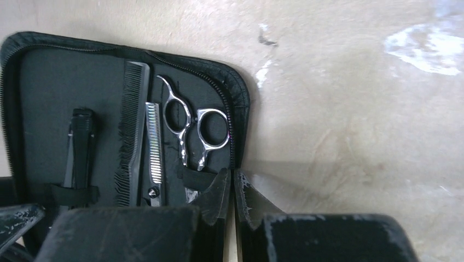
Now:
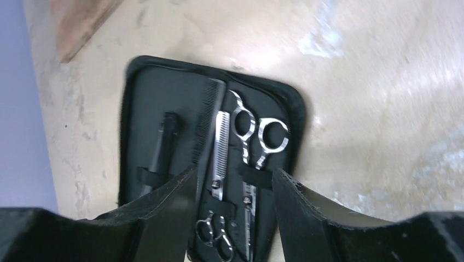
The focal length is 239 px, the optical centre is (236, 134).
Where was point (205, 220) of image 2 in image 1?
hidden
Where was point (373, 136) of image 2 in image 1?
[452, 195]
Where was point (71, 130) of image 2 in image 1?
out of view
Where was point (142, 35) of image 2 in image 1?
out of view
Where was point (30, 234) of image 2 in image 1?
on the gripper
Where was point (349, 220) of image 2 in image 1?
on the gripper
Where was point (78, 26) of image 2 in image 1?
out of view
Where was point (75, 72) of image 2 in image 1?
out of view
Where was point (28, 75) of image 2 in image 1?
out of view
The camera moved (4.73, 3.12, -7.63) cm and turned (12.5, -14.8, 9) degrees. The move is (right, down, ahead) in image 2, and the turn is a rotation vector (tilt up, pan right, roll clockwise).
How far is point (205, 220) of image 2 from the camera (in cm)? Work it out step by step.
In image 1: hidden, so can't triangulate
Estimated depth ≈ 25.1 cm
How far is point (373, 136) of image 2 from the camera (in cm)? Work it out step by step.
In image 1: (452, 195)
Lens distortion: small
With the camera's turn undone = (452, 195) rotated by (-12.5, 14.8, -9) degrees = (651, 232)
Disparity in x = 651 − 373 = 278 px
Pixels from centre = 651 − 236 = 415 px
Depth = (focal length × move right − pixels from centre × move ahead) / disparity = (239 × 4.73 − 415 × (-7.63)) / 278 = (1130.47 − (-3166.45)) / 278 = 4296.92 / 278 = 15.5 cm
